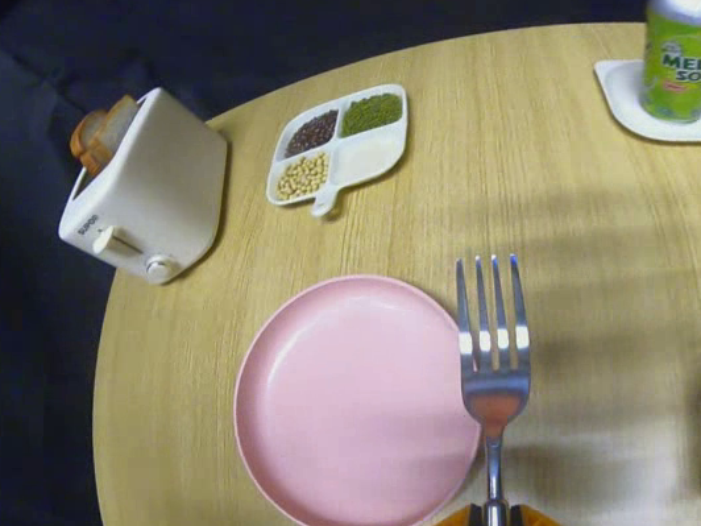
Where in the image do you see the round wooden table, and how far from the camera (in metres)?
(619, 241), 0.265 metres

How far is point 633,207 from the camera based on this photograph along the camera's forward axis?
0.895 feet

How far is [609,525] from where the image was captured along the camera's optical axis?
0.586ft

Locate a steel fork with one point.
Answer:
[494,347]

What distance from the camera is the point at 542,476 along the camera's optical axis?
0.711 ft

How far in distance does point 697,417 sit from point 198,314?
46.2 cm

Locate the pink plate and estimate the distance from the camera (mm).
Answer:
(343,406), 305 mm

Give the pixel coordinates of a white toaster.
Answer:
(150,189)

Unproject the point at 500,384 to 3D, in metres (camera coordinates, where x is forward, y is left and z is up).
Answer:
(0.130, -0.048, -0.046)

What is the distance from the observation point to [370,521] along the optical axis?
0.247 metres

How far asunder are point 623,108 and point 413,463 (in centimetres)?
38.9

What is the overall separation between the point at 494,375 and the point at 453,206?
0.798ft

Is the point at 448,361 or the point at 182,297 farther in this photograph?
the point at 182,297

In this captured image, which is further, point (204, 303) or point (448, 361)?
point (204, 303)

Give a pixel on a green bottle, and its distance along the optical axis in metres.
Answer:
[684,44], 0.210 metres

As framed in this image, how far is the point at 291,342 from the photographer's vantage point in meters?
0.348

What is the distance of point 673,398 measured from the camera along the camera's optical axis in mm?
196

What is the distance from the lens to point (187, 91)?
806 millimetres

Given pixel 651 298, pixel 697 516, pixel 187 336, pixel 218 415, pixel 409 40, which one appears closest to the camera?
pixel 697 516

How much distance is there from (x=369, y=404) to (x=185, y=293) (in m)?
0.288

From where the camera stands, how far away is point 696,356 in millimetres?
200

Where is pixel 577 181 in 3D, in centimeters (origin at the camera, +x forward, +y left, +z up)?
(30.8, -17.4, 8.2)
